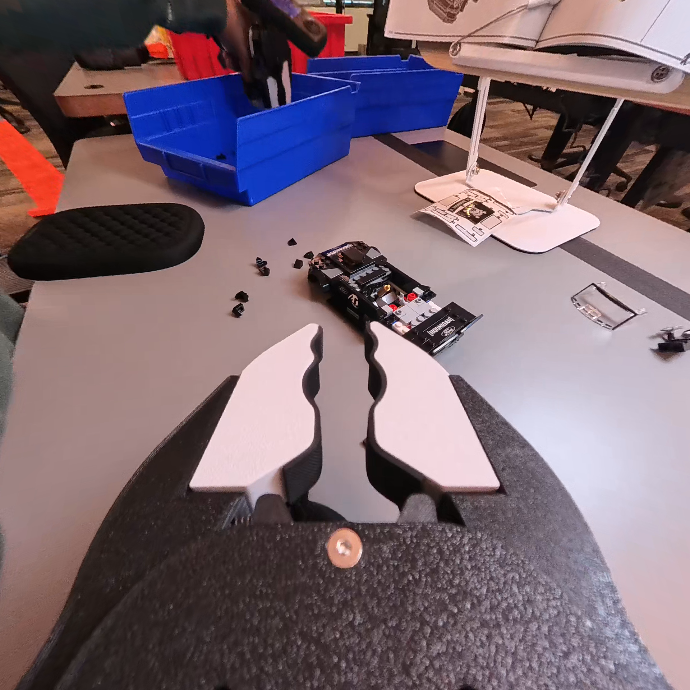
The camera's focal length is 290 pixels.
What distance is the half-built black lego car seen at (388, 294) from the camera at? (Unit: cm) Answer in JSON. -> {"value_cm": 27.8}
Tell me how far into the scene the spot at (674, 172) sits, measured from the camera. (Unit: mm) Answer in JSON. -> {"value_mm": 1564}
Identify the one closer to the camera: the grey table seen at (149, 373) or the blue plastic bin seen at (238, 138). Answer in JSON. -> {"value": "grey table"}
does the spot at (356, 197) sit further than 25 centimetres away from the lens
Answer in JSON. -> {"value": true}
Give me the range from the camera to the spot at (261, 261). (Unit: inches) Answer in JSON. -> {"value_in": 12.3}
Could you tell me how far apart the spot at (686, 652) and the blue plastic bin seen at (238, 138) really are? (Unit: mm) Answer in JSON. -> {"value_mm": 514}
